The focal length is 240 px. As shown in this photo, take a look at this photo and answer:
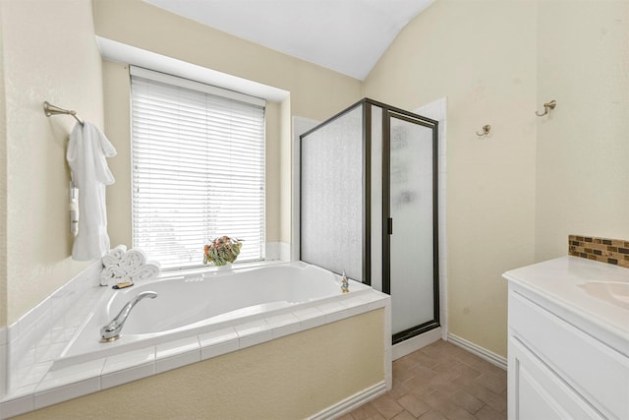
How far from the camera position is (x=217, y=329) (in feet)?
3.75

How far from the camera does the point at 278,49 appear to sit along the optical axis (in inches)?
93.0

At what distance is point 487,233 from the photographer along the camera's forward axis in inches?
71.9

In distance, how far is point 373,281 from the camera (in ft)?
5.84

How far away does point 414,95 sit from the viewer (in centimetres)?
236

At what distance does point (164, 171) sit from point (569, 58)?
303 centimetres

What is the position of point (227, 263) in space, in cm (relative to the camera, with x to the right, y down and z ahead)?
(-79, 48, 219)

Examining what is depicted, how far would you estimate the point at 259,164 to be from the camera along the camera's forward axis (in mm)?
2693

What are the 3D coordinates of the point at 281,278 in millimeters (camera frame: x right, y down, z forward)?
(-318, 665, 2320)

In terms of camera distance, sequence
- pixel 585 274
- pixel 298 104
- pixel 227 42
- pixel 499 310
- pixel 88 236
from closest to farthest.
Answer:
pixel 585 274, pixel 88 236, pixel 499 310, pixel 227 42, pixel 298 104

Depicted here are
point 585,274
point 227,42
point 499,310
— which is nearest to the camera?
point 585,274

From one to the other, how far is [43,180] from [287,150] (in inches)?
72.8

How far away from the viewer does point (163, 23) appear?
1.89 m

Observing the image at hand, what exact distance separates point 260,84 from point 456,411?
113 inches

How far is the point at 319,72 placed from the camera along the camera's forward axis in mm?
2633

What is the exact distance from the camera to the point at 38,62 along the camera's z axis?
101 cm

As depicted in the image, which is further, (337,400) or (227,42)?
(227,42)

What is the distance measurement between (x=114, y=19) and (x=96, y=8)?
0.10 meters

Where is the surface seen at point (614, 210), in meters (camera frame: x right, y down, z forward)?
(1.54, 0.01, 1.23)

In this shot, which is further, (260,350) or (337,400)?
(337,400)

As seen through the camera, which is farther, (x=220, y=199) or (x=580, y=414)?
(x=220, y=199)

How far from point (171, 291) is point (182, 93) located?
1786mm

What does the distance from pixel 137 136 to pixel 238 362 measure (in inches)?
81.4
